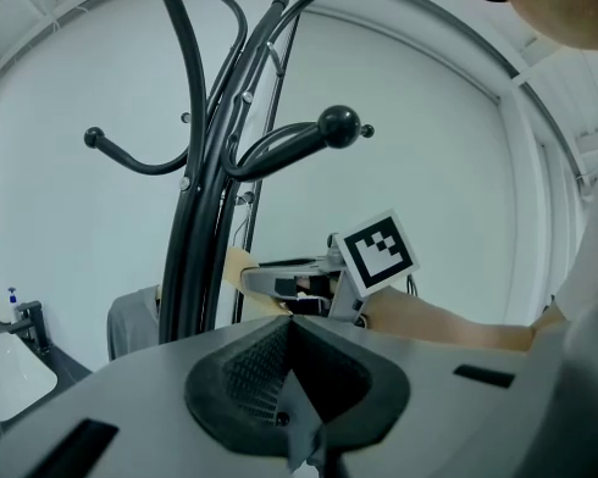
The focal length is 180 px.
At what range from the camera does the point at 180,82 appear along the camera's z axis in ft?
1.240

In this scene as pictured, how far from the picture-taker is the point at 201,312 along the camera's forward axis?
0.153 meters

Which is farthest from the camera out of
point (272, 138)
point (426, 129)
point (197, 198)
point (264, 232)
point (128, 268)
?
point (426, 129)

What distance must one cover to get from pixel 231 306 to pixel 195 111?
57.5cm

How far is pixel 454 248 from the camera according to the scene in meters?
0.683

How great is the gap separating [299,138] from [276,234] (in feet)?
1.660

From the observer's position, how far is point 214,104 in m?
0.147

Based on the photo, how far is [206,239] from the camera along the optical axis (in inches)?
5.91

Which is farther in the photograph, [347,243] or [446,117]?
[446,117]

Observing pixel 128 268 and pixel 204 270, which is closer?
pixel 204 270

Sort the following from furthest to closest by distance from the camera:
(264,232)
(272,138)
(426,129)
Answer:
(426,129) → (264,232) → (272,138)

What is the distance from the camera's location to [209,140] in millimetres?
141

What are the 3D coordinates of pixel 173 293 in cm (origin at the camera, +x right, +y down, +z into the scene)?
(-10.3, 4.6, 13.2)

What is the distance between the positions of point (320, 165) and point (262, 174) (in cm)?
54.7

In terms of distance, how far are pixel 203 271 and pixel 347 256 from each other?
0.125 meters

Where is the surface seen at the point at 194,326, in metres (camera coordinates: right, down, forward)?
(-0.094, 0.081, 0.146)

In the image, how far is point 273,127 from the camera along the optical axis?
1.923ft

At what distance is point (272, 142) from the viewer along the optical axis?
0.622 feet

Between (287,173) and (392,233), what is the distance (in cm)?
50.5

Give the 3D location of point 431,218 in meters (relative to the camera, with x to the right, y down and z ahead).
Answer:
(0.541, -0.078, 0.666)

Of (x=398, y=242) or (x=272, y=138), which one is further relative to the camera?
(x=272, y=138)

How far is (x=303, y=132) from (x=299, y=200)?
513mm

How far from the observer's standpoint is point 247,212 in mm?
572
